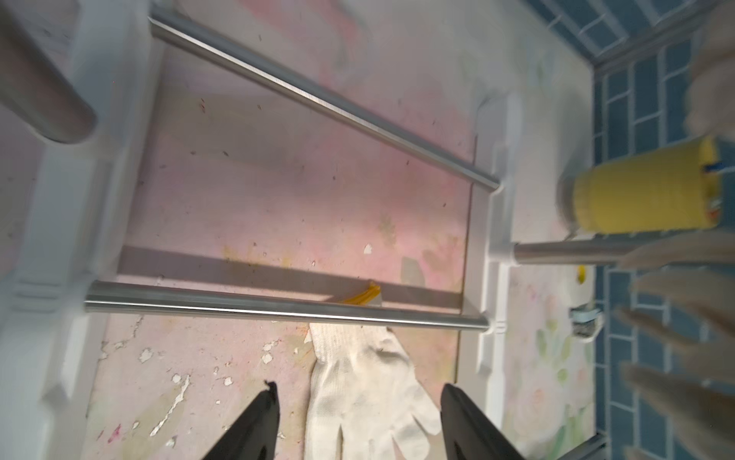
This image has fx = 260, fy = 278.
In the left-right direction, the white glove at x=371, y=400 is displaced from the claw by 1.2 cm right.
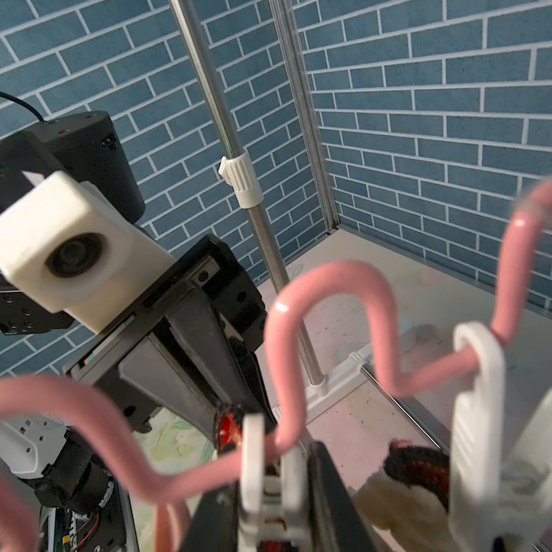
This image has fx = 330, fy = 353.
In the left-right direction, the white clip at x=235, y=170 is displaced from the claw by 3.3 cm left.
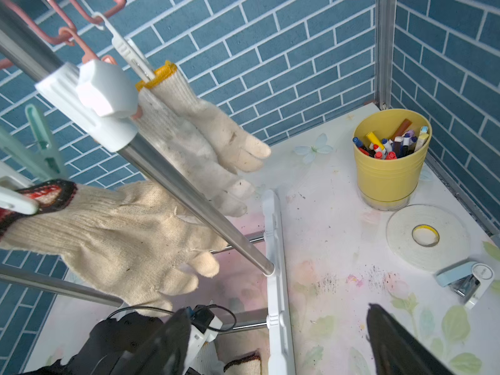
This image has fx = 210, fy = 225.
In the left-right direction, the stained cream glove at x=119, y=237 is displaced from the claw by 16.2 cm left.
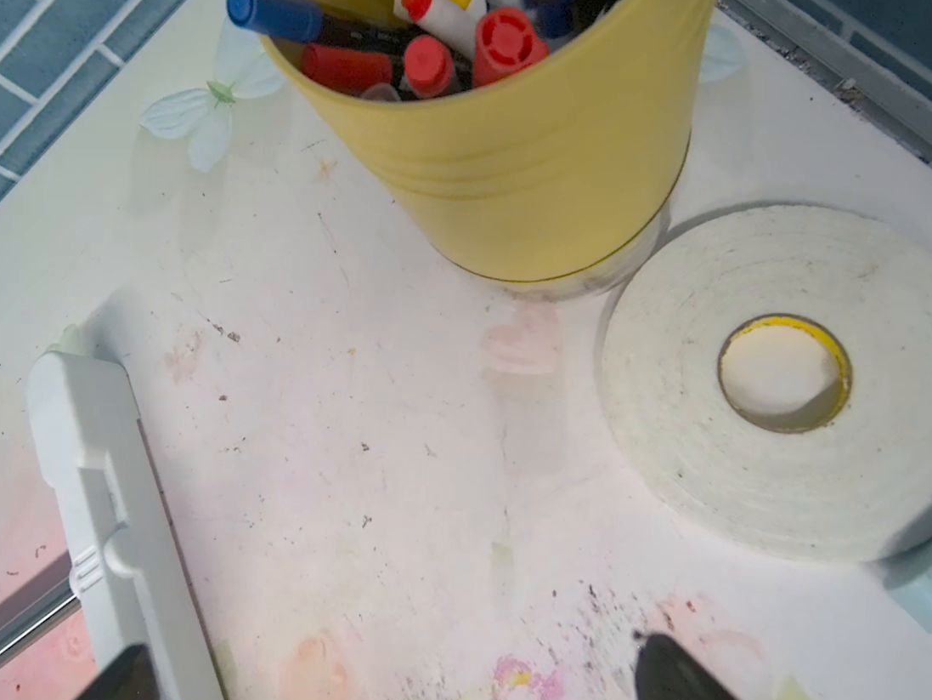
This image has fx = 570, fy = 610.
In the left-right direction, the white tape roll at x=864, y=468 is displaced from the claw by 16.4 cm right.
